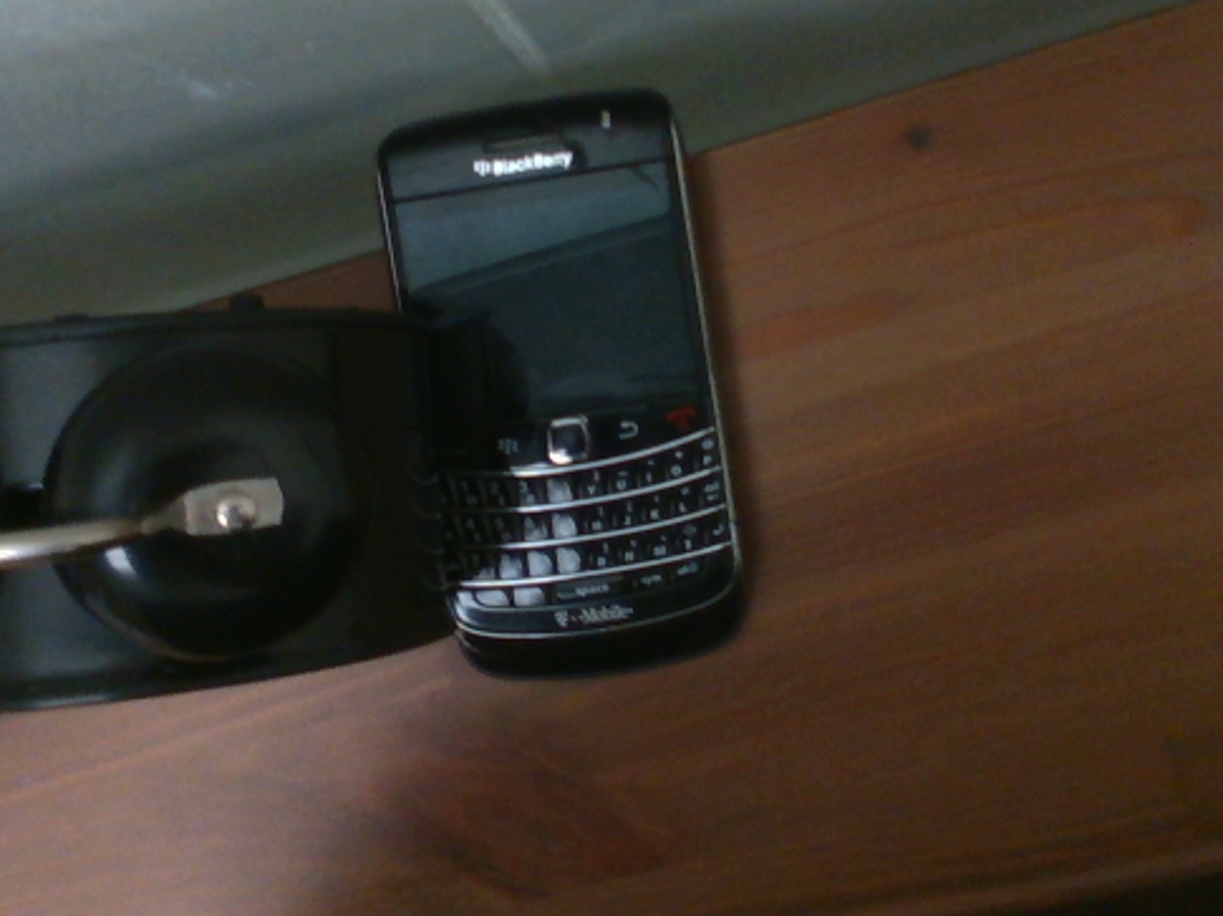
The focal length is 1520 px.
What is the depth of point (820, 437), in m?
0.29
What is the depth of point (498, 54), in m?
0.29
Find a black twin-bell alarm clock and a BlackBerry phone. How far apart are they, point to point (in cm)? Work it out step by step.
Black twin-bell alarm clock: pixel (71, 510), depth ≈ 18.7 cm
BlackBerry phone: pixel (538, 220), depth ≈ 28.2 cm
Gap across the image ≈ 6.7 cm
Depth gap = 28.2 - 18.7 = 9.5 cm
Distance = √(gap across the image² + depth gap²) = √(6.7² + 9.5²) = 11.6 cm
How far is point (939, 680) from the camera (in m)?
0.29
